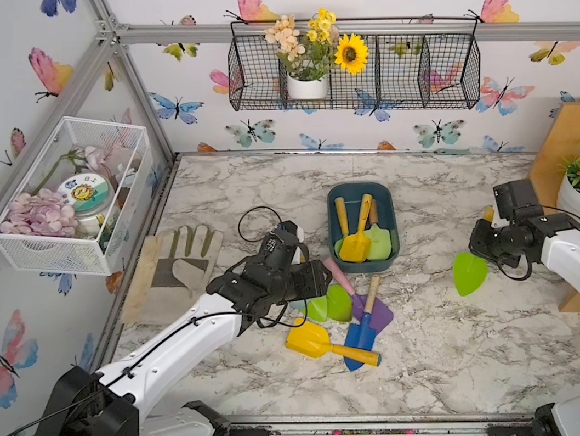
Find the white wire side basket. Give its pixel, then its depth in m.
(78, 204), 0.655 m
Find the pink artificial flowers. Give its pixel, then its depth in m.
(58, 221), 0.612 m
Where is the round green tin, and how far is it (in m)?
(87, 194), 0.668 m
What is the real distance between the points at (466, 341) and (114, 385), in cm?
68.7
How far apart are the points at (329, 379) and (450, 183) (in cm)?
62.0
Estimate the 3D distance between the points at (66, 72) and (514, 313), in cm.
108.1
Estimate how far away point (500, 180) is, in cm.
117.8
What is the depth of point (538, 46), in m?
1.007
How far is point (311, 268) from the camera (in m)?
0.743
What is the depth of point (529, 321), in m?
0.917
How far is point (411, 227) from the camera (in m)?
1.072
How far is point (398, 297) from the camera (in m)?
0.952
